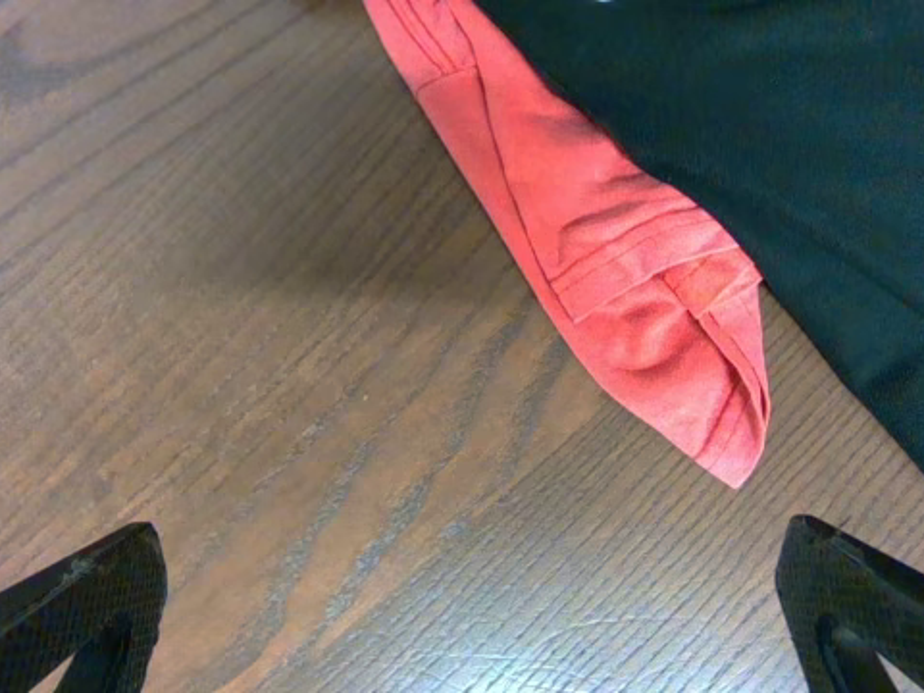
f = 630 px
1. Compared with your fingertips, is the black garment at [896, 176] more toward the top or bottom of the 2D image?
Top
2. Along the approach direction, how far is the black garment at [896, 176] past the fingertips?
15.8 cm
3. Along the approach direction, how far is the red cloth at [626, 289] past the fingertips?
13.1 cm
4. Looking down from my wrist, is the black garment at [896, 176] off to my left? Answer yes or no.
No
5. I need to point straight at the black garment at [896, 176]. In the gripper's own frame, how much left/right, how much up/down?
Right: 15.4 cm, up: 3.3 cm
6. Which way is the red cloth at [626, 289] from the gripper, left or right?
Right
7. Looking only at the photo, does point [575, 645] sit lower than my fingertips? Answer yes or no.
Yes
